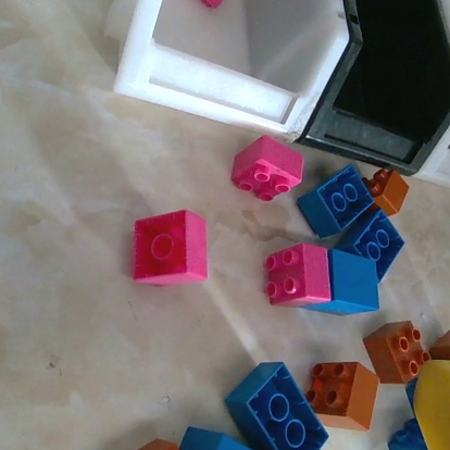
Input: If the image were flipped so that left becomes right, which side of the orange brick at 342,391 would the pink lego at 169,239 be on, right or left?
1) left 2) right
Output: 2
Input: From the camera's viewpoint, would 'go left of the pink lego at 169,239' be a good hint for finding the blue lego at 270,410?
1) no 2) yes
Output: 1
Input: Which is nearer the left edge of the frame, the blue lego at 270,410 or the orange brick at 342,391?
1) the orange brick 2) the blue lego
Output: 2
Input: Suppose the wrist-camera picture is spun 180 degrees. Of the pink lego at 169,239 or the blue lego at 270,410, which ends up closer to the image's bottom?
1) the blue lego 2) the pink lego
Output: 2
